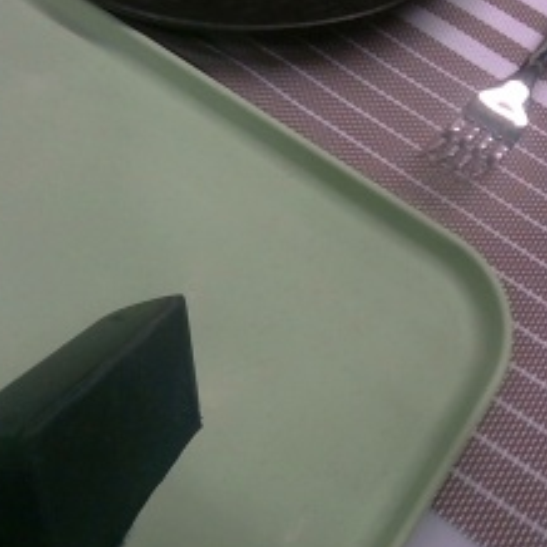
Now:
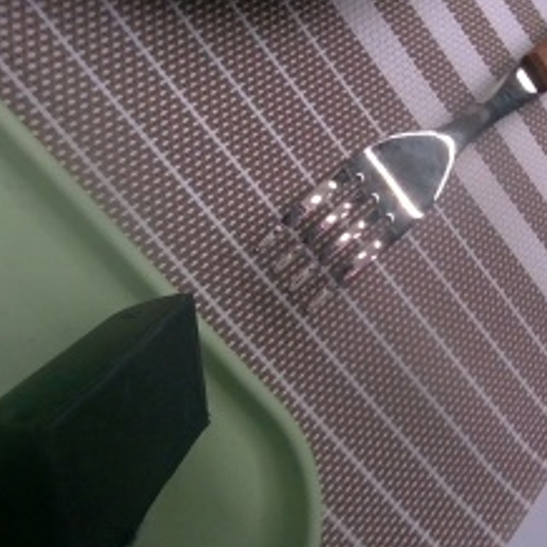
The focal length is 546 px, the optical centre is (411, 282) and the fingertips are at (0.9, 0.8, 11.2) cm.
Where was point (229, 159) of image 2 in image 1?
[388, 130]
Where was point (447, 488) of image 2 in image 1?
out of view
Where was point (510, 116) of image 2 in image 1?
out of view
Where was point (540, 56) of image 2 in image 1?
out of view
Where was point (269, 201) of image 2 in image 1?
[419, 147]
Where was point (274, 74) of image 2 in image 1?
[400, 79]
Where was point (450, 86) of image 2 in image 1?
[515, 52]
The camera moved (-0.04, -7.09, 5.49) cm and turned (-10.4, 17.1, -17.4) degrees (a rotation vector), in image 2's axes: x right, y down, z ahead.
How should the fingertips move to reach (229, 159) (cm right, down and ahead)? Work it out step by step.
Match in image 1: (388, 130)
Lens distortion: small
Corrected for the turn = (388, 130) rotated by (10.4, -17.1, 17.4) degrees = (282, -20)
Disparity in y = -20 - 159 = -179 px
Pixels from centre = -20 - 282 = -302 px
Depth = (focal length · move down - pixels from centre · move ahead) / disparity = (546 · (-7.09) - (-302) · 5.49) / (-179) = (-3871.14 - (-1657.98)) / (-179) = -2213.16 / (-179) = 12.4 cm
Right of the camera = (x - centre x) · depth / focal length = (229 - 411) · 12.4 / 546 = -4.1 cm
Down from the camera = (y - centre y) · depth / focal length = (159 - 282) · 12.4 / 546 = -2.8 cm
From the fingertips = (right, down, depth) - fingertips = (-4.1, -2.8, 12.4) - (0.9, 0.8, 11.2) = (-5.0, -3.6, 1.2) cm
Is that point where the fingertips would close? no
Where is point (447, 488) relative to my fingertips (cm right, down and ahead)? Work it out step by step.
Match in image 1: out of view, so can't triangulate
Estimated depth ≈ 14.3 cm
Right of the camera = (x - centre x) · depth / focal length = (447 - 411) · 14.3 / 546 = 0.9 cm
Down from the camera = (y - centre y) · depth / focal length = (488 - 282) · 14.3 / 546 = 5.4 cm
From the fingertips = (right, down, depth) - fingertips = (0.9, 5.4, 14.3) - (0.9, 0.8, 11.2) = (0.0, 4.6, 3.1) cm
Is that point where the fingertips would close? no
